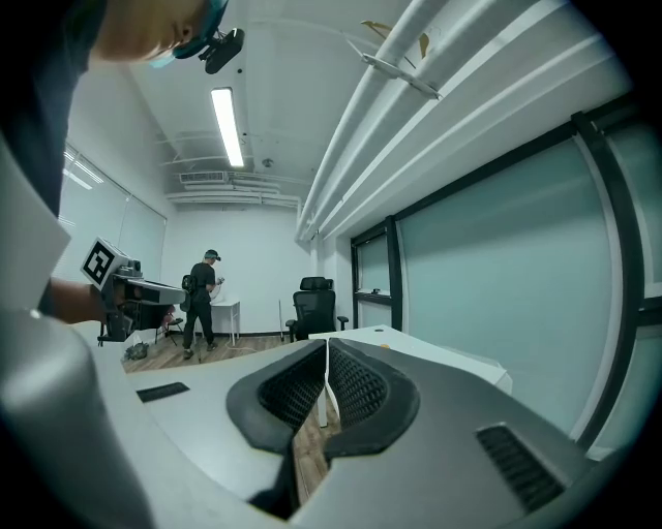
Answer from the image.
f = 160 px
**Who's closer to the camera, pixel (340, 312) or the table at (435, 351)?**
The table at (435, 351)

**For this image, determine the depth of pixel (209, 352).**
About 6.1 feet

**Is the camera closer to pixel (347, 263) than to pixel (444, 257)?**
No

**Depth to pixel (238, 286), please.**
About 9.3 feet

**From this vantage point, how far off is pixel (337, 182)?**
About 4.5 feet

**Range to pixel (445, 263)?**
About 3.5 feet

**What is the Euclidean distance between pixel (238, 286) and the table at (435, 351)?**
About 10.6 feet

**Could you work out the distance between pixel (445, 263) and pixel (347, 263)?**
About 4.9 feet

